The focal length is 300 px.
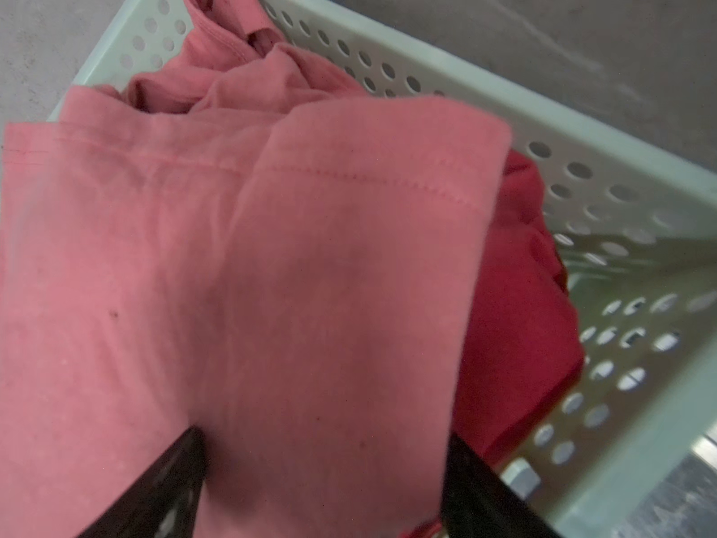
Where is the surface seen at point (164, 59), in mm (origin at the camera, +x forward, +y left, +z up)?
(217, 151, 152)

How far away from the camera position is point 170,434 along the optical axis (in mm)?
80

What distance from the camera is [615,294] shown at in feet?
0.481

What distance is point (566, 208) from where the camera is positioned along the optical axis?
5.46 inches

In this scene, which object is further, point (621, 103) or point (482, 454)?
point (621, 103)

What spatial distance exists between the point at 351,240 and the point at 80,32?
0.372 m

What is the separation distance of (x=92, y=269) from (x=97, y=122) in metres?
0.047

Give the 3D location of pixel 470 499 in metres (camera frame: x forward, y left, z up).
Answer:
(0.074, -0.025, -0.050)

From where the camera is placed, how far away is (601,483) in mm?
92

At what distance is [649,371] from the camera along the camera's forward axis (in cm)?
10.1

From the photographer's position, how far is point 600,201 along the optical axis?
4.89 inches

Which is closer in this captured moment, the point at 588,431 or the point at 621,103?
the point at 588,431

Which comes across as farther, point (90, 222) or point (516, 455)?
point (516, 455)

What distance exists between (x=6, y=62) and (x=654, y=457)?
45.7 centimetres

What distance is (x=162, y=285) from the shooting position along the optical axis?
0.079 m

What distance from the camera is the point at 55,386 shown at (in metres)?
0.088

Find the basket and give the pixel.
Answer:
(653, 186)
